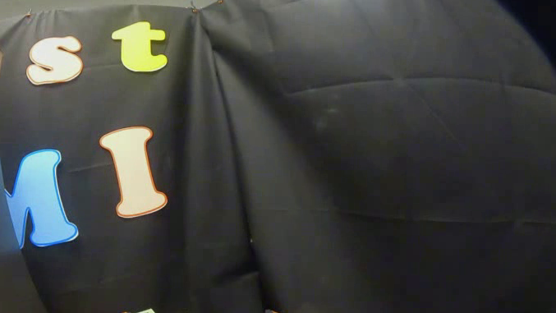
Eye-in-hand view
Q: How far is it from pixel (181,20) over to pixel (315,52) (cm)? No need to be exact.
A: About 66 cm, straight-line.
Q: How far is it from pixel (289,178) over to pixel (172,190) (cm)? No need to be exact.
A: About 38 cm, straight-line.
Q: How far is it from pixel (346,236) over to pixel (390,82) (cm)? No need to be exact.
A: About 42 cm, straight-line.
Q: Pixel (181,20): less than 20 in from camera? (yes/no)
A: No
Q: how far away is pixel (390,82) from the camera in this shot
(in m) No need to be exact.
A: About 0.56 m.
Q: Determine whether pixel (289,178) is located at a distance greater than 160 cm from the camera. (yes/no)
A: No
